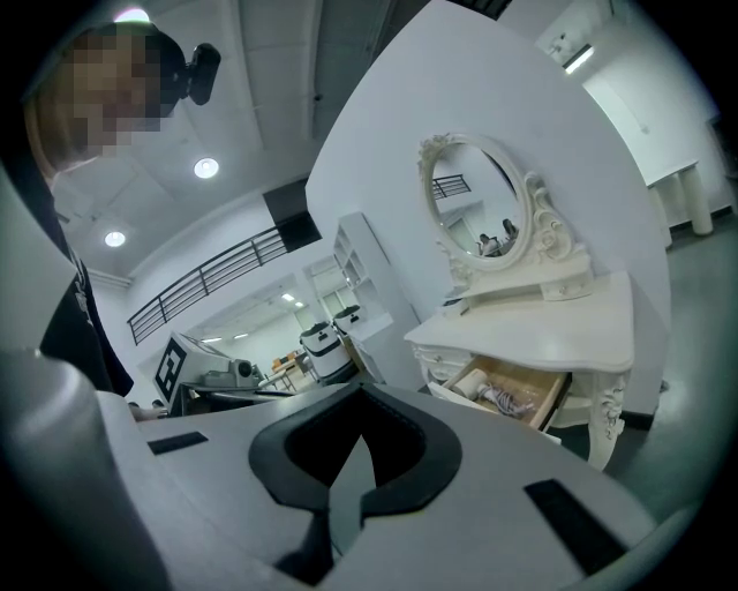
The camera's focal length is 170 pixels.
<question>Along the viewing direction, how far away is pixel <514, 271>?</question>
<answer>2.1 ft</answer>
<question>how far away is pixel <353, 379> from the camera in this shot</question>
<answer>8.8 ft</answer>
<question>Seen from the camera, which is farther off, pixel <228, 287> or pixel <298, 247>?</question>
<answer>Pixel <298, 247></answer>
<question>Which of the two, pixel <247, 262> or pixel <467, 394>, is further from the camera?</question>
<answer>Pixel <247, 262></answer>
<question>If I drew a straight line from pixel <467, 394> to pixel <247, 262>, how long would it be?</question>
<answer>14.3 ft</answer>
